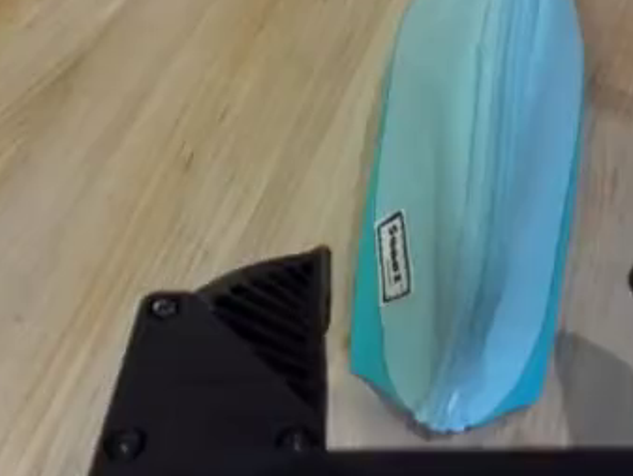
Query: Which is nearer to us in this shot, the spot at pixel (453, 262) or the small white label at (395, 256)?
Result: the spot at pixel (453, 262)
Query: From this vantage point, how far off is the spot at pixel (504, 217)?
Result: 20.3 cm
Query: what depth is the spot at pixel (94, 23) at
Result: 36.7 cm
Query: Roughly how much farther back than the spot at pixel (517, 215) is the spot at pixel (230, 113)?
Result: 12.7 cm
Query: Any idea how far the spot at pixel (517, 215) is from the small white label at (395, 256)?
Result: 5.2 cm
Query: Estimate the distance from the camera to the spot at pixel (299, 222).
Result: 31.0 cm
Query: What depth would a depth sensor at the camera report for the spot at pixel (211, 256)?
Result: 30.5 cm
